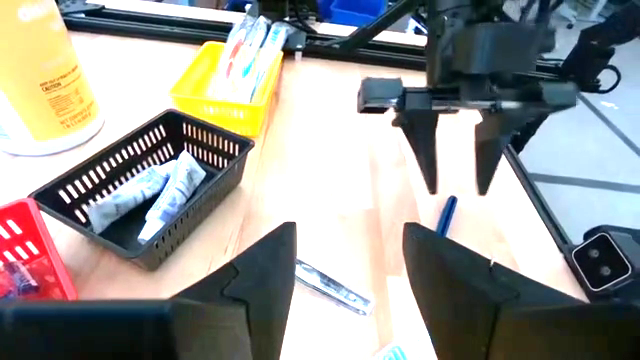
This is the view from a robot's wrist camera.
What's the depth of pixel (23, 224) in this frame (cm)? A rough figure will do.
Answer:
Around 24 centimeters
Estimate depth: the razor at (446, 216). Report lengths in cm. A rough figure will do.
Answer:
Around 35 centimeters
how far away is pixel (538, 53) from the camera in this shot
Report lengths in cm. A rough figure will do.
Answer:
Around 22 centimeters
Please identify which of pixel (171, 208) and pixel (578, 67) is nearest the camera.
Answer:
Pixel (171, 208)
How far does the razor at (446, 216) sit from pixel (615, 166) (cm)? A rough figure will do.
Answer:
Around 228 centimeters
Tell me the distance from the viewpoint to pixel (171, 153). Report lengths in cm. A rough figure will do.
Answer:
Around 36 centimeters
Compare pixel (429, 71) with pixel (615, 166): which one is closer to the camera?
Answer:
Pixel (429, 71)
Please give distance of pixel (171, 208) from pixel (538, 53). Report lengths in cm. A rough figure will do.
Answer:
Around 31 centimeters
